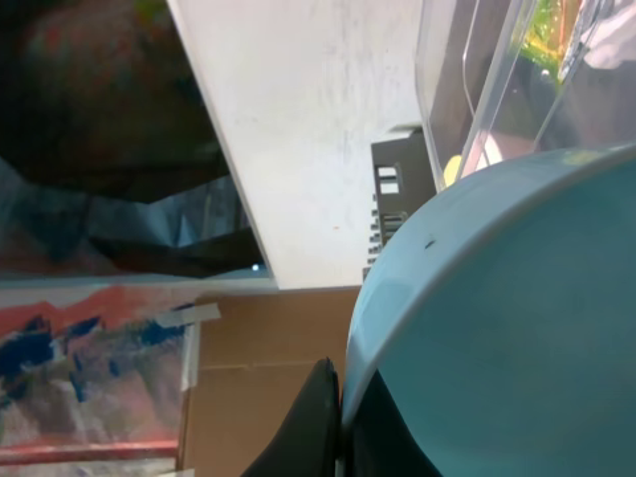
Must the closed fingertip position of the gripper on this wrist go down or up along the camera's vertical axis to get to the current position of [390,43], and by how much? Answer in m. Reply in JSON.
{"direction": "up", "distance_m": 0.302}

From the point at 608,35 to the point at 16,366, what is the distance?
1.53 m

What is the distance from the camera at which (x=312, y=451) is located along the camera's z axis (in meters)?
0.06

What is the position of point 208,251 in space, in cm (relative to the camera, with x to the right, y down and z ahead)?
(-31.7, 3.7, 127.0)

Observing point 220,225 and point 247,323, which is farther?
point 247,323

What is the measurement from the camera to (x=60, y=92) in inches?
31.34

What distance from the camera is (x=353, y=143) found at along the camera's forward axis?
75.7 centimetres

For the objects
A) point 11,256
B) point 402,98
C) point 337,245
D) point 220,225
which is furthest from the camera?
point 11,256

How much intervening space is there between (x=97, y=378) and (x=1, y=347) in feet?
0.99

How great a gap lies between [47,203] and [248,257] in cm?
52.2

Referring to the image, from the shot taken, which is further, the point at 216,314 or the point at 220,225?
the point at 216,314

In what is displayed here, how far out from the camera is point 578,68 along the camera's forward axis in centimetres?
24.4

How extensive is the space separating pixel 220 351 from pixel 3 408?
1.965ft

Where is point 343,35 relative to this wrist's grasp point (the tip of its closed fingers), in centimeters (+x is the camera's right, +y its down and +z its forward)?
(3.0, -30.7, 47.8)

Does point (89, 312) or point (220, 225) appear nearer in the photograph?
point (220, 225)

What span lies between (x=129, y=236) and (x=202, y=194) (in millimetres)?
317

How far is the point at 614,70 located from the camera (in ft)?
0.73

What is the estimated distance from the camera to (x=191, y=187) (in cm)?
101.8

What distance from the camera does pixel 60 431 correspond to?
1.19m

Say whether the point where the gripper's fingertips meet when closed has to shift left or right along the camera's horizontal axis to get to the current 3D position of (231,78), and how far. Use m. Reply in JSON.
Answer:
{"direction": "left", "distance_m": 0.133}

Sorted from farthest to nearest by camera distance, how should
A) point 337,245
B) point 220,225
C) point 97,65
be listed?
1. point 220,225
2. point 337,245
3. point 97,65

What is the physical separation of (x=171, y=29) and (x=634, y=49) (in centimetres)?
63.6

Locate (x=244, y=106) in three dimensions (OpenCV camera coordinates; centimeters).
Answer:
(-11.6, -20.9, 68.8)

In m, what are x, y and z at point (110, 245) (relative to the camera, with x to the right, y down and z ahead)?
(-0.590, 0.021, 1.253)

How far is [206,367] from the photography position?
124.0 centimetres

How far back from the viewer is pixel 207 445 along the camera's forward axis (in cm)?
114.7

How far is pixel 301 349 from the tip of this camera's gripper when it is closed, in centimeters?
116.7
